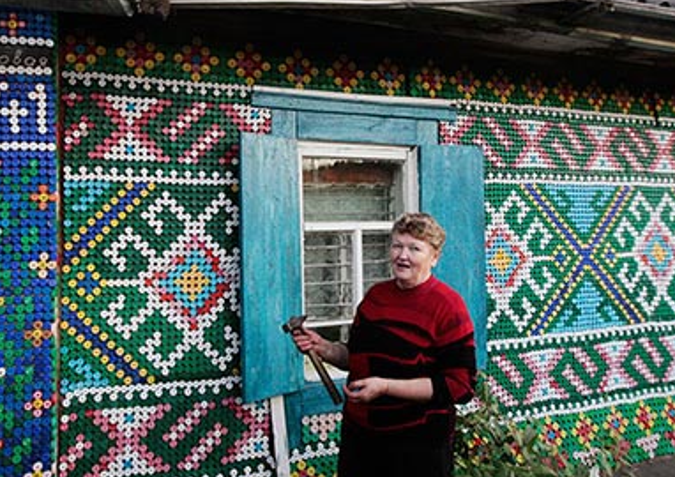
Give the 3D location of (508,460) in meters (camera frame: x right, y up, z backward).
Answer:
(0.86, -1.12, -2.74)

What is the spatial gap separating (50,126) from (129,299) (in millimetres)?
981

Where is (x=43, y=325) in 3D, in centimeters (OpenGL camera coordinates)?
(-137, -41, -245)

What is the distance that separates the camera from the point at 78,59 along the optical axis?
277cm

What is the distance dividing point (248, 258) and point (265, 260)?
0.35ft

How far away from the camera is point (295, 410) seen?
10.5 feet

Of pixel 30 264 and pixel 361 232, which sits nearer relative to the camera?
pixel 30 264

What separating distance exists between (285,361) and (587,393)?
2451mm

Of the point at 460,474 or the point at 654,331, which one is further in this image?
the point at 654,331

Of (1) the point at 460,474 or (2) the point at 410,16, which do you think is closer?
(1) the point at 460,474

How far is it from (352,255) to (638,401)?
2.66 m

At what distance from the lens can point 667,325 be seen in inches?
175

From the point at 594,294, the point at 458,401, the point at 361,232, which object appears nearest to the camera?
the point at 458,401

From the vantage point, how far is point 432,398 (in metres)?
2.26

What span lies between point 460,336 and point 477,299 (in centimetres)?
131

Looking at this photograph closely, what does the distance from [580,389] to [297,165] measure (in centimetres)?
274

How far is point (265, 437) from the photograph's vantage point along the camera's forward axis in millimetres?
3152

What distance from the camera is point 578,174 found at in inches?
164

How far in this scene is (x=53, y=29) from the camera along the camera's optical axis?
251 centimetres

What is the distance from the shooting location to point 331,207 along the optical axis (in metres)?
3.48

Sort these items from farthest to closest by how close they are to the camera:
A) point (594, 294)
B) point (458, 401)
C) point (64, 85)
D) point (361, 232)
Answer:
point (594, 294), point (361, 232), point (64, 85), point (458, 401)

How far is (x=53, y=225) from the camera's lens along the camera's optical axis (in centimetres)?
250

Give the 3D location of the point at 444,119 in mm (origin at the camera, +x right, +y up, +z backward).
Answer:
(736, 829, -3650)
